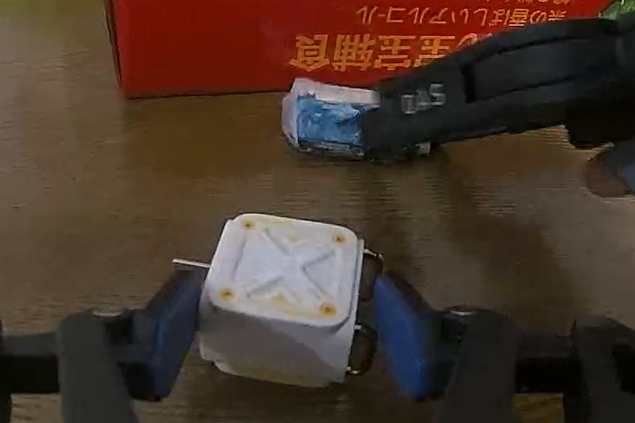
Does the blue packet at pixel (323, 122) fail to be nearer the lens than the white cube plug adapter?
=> yes
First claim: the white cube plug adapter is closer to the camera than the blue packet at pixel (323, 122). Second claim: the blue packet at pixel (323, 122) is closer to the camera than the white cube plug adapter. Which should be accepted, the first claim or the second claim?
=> the first claim
